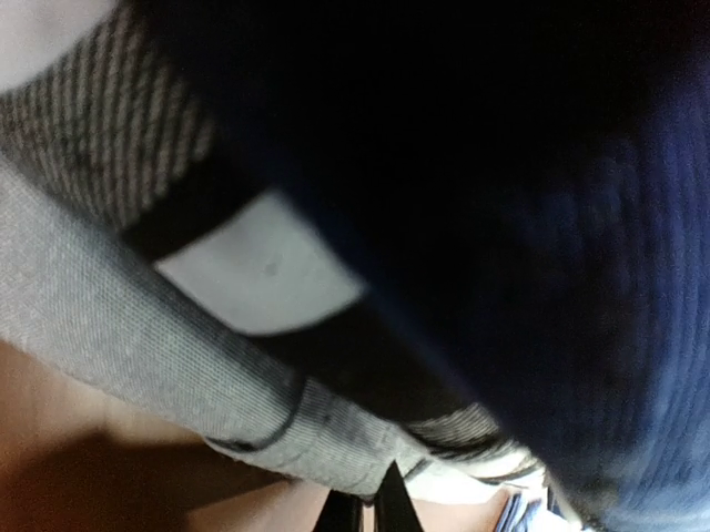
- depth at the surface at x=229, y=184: 4 centimeters
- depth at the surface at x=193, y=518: 7 centimeters
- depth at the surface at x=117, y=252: 4 centimeters
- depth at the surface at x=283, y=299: 5 centimeters
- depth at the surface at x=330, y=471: 7 centimeters
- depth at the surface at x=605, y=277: 4 centimeters
